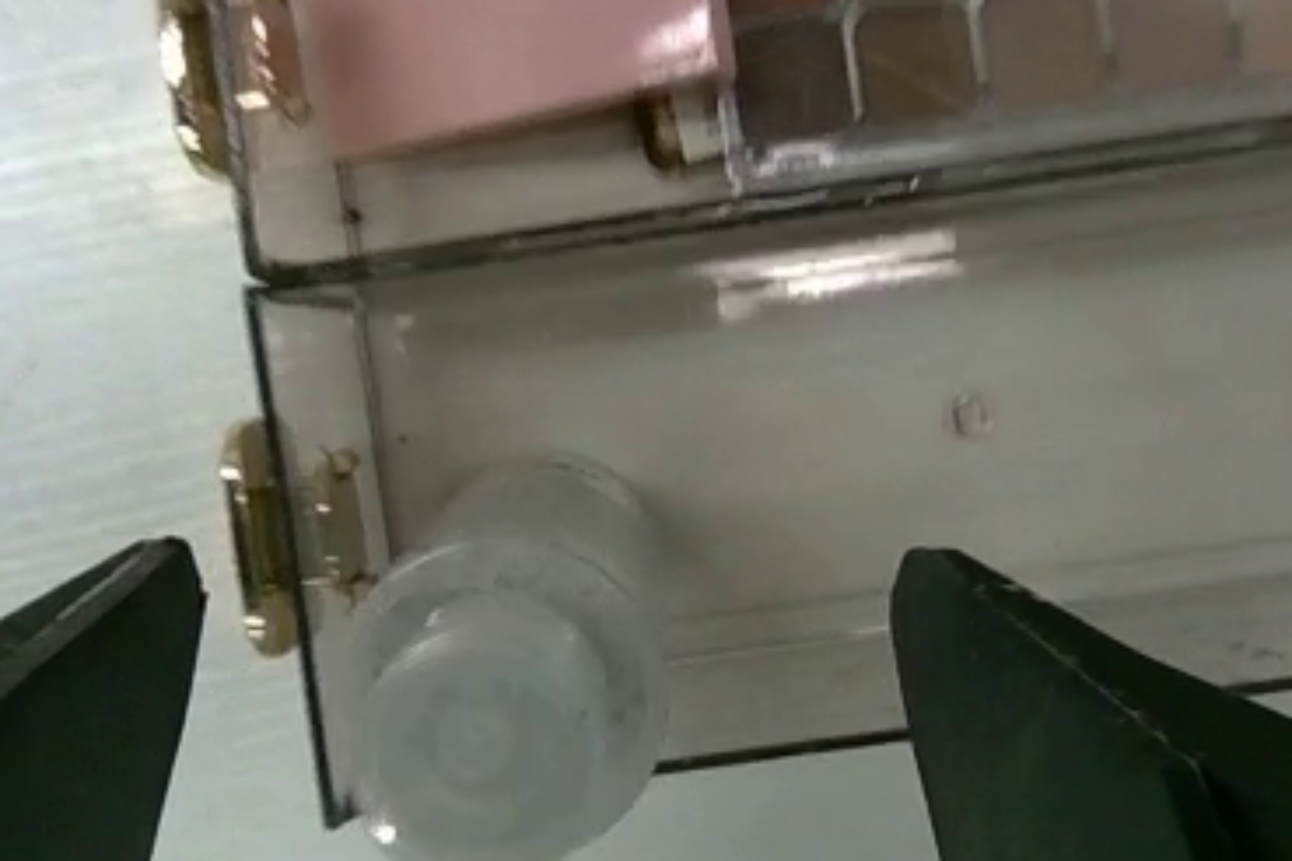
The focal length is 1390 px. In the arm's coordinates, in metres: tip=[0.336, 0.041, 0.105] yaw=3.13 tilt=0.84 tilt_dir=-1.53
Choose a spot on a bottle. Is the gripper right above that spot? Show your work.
Bottle: pixel (516, 652)
Where the gripper would land: (542, 566)
Offset right in the picture ≈ -0.001 m
Offset up in the picture ≈ -0.007 m
Picture right, in the arm's axes = (cos(yaw), sin(yaw)) = (cos(3.13), sin(3.13)) = (-1.000, 0.012)
Picture up, in the arm's axes = (-sin(yaw), cos(yaw)) = (-0.012, -1.000)
Move = offset right * picture right + offset up * picture up = -0.001 * (-1.000, 0.012) + (-0.007) * (-0.012, -1.000) = (0.001, 0.007) m
New position = tip + move = (0.336, 0.041) + (0.001, 0.007) = (0.337, 0.048) m
Length of the move = sqrt(0.001^2 + 0.007^2) = 0.007 m
Lined up (within 0.02 m)? 0.007 < 0.02, so yes
